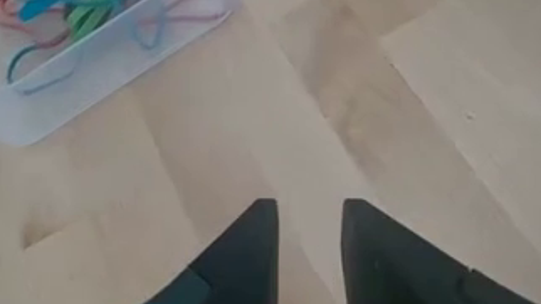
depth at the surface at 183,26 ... 342 mm
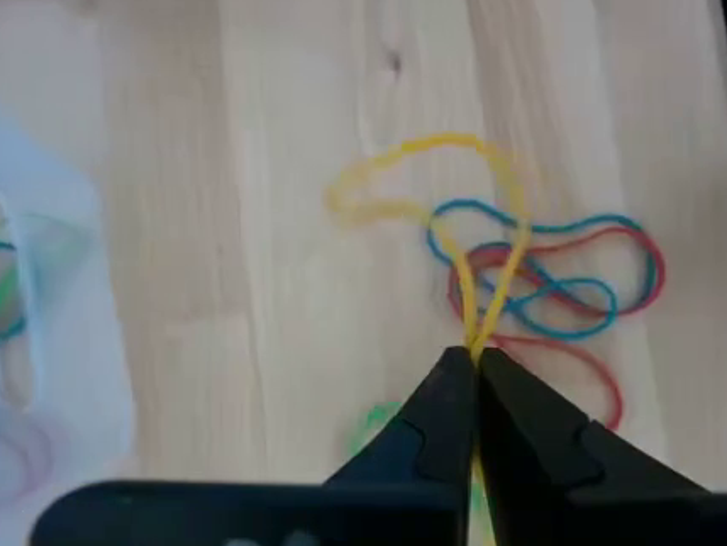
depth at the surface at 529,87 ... 198 mm
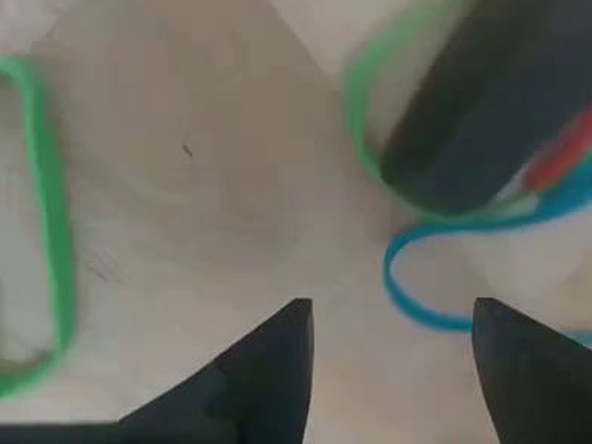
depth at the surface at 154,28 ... 94 mm
